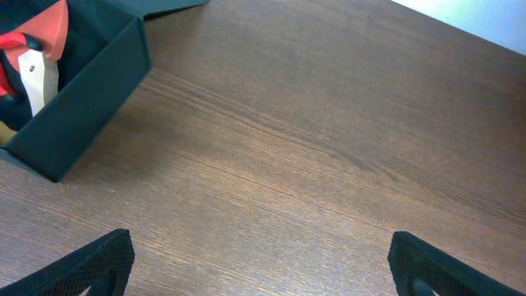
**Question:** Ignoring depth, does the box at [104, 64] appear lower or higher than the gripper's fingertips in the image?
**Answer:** Higher.

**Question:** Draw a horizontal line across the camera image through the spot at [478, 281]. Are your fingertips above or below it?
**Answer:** Above.

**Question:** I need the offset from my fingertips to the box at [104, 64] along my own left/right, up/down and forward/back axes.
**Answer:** 15.8 cm left, 3.6 cm up, 20.4 cm forward.

